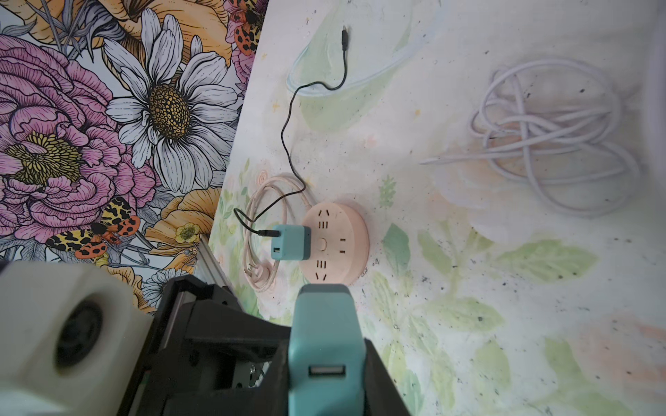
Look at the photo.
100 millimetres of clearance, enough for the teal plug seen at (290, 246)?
Yes.
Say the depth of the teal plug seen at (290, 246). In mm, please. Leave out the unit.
279
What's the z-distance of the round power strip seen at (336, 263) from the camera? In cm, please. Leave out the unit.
27.2
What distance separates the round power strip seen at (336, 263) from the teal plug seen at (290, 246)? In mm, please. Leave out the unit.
59
